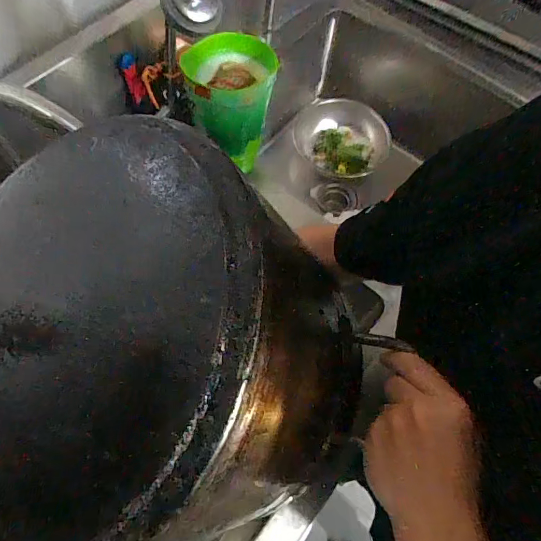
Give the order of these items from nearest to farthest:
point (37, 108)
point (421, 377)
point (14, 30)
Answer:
point (421, 377)
point (37, 108)
point (14, 30)

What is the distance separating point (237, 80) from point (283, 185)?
40.9 centimetres

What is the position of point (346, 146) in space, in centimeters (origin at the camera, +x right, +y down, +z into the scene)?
(20.4, -33.5, 106.4)

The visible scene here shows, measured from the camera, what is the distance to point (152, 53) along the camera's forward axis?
61.2 centimetres

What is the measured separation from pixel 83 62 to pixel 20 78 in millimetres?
89

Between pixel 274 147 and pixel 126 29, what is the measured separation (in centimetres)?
52.3

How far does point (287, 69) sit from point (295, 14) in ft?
0.391

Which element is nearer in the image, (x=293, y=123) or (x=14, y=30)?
(x=14, y=30)

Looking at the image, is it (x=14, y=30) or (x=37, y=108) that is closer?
(x=37, y=108)

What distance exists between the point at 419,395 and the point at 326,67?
1010mm

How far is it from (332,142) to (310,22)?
0.287 m

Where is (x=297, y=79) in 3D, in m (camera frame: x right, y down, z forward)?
(0.070, -0.504, 1.037)

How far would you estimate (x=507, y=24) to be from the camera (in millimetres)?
854

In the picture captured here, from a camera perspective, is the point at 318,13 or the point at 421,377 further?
the point at 318,13

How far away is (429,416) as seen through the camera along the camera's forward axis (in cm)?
27.4

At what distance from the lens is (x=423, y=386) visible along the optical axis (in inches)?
11.29

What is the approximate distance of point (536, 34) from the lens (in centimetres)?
86.1

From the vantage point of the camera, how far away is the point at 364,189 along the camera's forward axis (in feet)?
3.448

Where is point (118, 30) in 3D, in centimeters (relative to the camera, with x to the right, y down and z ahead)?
(-22.6, -35.7, 58.0)

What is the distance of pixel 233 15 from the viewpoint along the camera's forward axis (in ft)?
2.582

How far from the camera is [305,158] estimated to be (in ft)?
3.467

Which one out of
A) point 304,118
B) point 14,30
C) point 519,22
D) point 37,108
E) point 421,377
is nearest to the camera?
point 421,377

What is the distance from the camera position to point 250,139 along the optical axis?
0.646m
